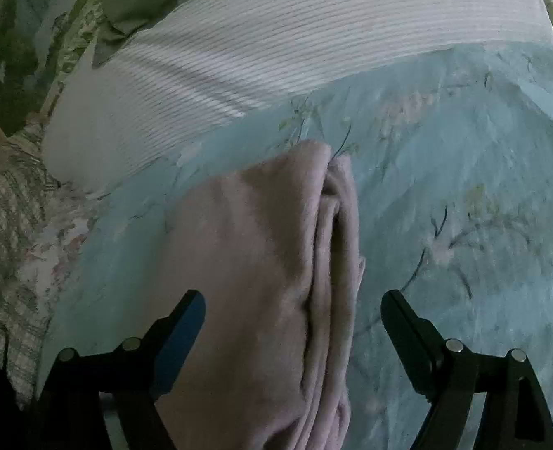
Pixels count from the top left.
### What's farther from the viewpoint: the point at x=219, y=88 or the point at x=341, y=312?
[a] the point at x=219, y=88 [b] the point at x=341, y=312
a

### Please report the distance between the lens and the point at x=413, y=284.
[a] 149 mm [b] 251 mm
a

### How far is the point at x=436, y=318 from me, looking through this camera?
[a] 214 mm [b] 126 mm
b

### What depth would a depth sensor at the camera report for the point at x=324, y=24?
[a] 1525 mm [b] 529 mm [c] 898 mm [d] 311 mm
d

### Checking: how far is the point at x=219, y=88 from the point at x=341, y=312?
[a] 1464 mm [b] 437 mm [c] 239 mm [d] 800 mm
b

### What's the distance from my viewpoint to the point at x=445, y=287?
[a] 134 mm [b] 496 mm [c] 257 mm
a

